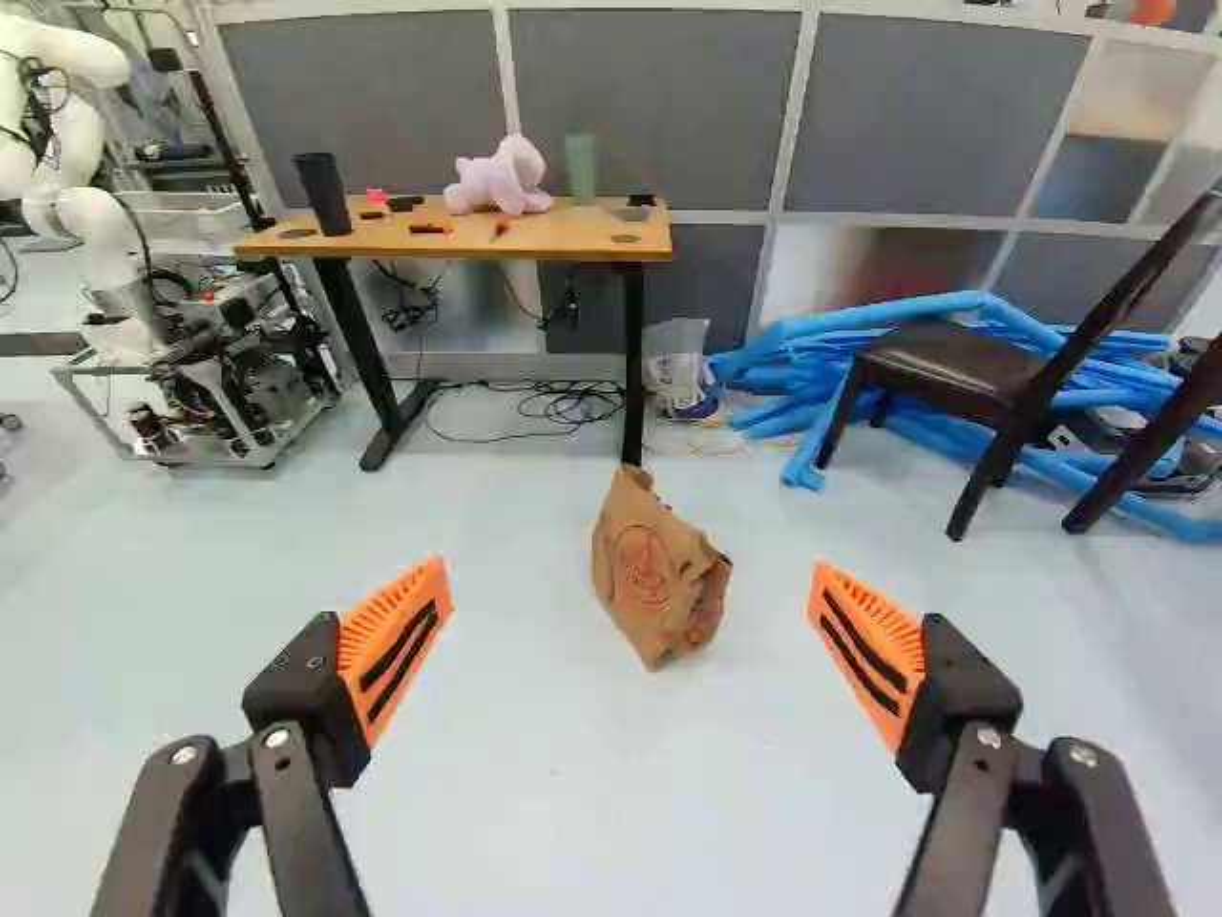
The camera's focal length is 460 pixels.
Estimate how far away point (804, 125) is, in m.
1.365
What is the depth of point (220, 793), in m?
0.101
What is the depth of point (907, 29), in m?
1.210
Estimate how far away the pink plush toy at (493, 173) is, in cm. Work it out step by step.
Physical size ~ 24.2 cm
Endpoints: (457, 173), (545, 173)
Size in pixels = 545 - 457 = 88 px
Distance = focal length * physical size / size in pixels = 460 * 24.2 / 88 = 126.5 cm
